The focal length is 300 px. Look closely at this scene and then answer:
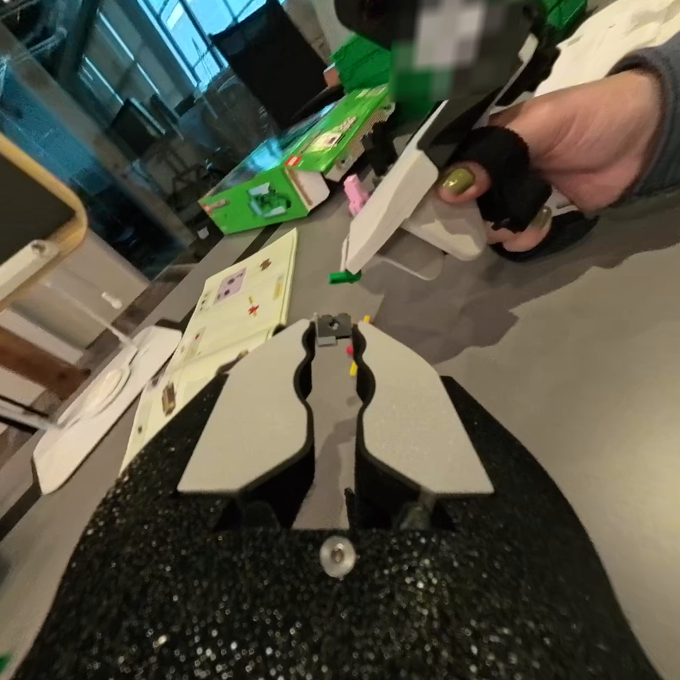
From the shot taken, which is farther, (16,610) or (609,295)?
(16,610)

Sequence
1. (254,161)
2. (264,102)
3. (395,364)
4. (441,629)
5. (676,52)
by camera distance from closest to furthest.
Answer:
(441,629)
(395,364)
(676,52)
(254,161)
(264,102)

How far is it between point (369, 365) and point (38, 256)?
40.6cm

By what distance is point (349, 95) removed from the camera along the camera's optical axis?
0.484 m

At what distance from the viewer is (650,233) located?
18.0cm

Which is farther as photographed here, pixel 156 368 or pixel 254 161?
pixel 254 161

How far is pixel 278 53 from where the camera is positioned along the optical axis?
1.188 metres

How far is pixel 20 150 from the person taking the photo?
0.334 metres

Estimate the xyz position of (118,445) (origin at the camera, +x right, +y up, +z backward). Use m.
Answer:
(-0.236, -0.114, -0.316)

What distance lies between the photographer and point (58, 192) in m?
0.344

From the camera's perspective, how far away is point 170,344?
407mm

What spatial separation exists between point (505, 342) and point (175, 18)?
660.1 centimetres

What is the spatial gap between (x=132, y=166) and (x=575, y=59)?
4.127 metres

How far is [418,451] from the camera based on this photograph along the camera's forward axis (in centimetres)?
7.1

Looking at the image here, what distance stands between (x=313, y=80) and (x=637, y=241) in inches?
59.07

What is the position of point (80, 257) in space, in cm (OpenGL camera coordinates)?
(-258.9, 81.0, -298.4)

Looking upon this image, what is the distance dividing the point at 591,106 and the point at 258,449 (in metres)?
0.194

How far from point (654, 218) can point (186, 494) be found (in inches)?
10.73

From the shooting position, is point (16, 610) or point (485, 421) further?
point (16, 610)

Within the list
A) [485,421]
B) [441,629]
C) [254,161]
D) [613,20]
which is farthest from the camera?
[254,161]

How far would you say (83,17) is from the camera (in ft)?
12.817

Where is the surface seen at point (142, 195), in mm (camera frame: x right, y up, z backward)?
(-2166, 1574, -3308)

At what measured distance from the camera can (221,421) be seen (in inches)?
3.05
